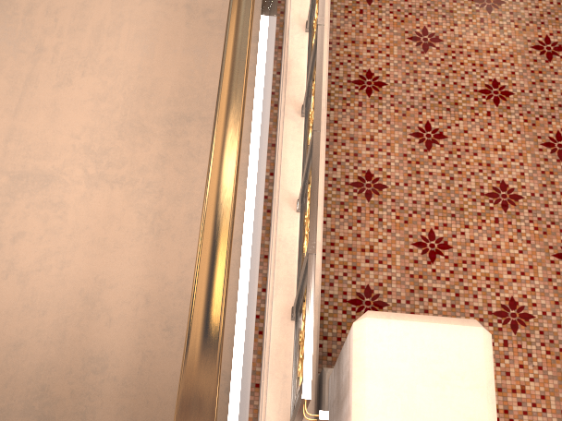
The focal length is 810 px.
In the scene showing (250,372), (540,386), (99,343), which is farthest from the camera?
(99,343)

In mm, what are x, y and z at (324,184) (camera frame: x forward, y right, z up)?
(3479, 183, 109)

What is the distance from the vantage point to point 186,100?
731 cm

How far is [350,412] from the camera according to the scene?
223cm

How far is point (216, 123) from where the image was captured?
9.96 ft

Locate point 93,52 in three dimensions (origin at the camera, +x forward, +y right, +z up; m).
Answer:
(7.50, -1.73, 1.46)

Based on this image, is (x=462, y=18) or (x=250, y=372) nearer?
(x=250, y=372)

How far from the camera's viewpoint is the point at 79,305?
627 cm

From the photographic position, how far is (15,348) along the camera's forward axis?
238 inches

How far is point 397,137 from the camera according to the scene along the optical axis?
363cm

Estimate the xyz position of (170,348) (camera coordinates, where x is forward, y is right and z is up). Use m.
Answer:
(6.16, -0.85, -1.06)

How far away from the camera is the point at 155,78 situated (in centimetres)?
740

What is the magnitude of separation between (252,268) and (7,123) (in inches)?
130

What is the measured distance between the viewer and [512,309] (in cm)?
326

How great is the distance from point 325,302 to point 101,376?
10.9 feet

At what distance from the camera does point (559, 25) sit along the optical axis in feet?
13.1

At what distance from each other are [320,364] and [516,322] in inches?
31.2

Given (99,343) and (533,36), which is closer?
(533,36)

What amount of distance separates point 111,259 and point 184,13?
266 cm

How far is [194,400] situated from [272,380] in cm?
61

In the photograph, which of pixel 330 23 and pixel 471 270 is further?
pixel 330 23

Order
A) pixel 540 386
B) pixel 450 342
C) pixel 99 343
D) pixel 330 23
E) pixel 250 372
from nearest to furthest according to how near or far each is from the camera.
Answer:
pixel 450 342 → pixel 540 386 → pixel 250 372 → pixel 330 23 → pixel 99 343

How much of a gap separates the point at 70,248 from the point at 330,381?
13.8 ft
